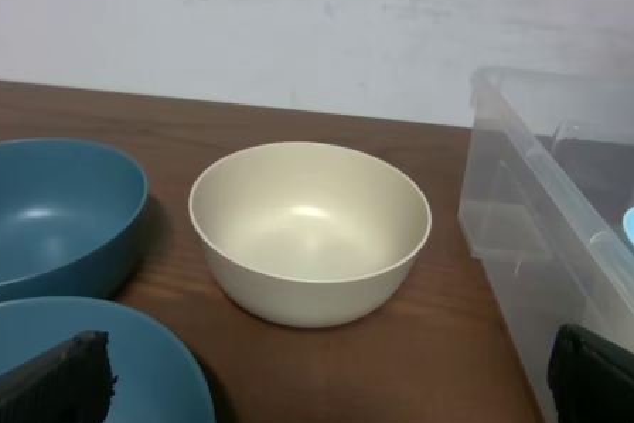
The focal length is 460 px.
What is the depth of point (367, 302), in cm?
28.4
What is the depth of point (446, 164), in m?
0.522
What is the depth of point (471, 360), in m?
0.297
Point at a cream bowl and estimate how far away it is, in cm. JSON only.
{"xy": [310, 215], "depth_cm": 39.9}
